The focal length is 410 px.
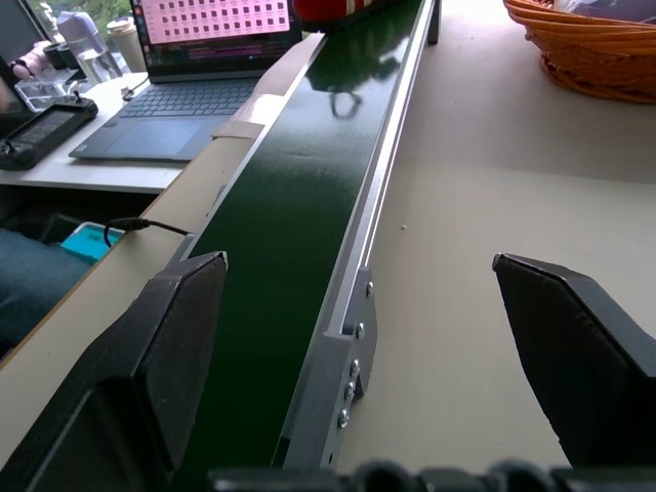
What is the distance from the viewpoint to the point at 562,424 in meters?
0.076

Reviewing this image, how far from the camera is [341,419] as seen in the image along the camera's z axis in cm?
13.6

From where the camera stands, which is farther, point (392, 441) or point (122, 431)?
point (392, 441)

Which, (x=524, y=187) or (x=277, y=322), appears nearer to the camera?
(x=277, y=322)

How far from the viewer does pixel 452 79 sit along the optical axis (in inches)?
16.17

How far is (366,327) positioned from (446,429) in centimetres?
6.7

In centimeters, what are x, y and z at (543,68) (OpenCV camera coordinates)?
(21.2, -17.7, 39.1)

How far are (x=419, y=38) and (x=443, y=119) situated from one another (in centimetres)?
7.4

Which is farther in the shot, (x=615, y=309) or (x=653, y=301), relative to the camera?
(x=653, y=301)

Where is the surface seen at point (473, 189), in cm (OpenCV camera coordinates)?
(10.6, -4.3, 29.3)

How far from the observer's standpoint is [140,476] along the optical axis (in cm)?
6.6

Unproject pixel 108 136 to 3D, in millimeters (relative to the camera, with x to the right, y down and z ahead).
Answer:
(-350, -178, 637)

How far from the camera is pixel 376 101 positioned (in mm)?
248

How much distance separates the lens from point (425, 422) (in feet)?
0.624

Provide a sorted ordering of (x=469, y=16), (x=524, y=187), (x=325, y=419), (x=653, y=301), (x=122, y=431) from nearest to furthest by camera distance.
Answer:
(x=122, y=431)
(x=325, y=419)
(x=653, y=301)
(x=524, y=187)
(x=469, y=16)

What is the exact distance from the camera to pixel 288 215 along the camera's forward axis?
7.60 inches

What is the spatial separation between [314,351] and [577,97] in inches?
13.71

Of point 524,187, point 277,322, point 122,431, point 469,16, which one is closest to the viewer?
point 122,431

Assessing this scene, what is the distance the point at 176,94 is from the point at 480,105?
1.740ft

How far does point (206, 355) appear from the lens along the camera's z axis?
0.087 m

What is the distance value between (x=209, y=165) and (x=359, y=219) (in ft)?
0.779

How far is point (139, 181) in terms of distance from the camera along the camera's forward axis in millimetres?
549

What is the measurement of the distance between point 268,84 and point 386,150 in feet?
0.966
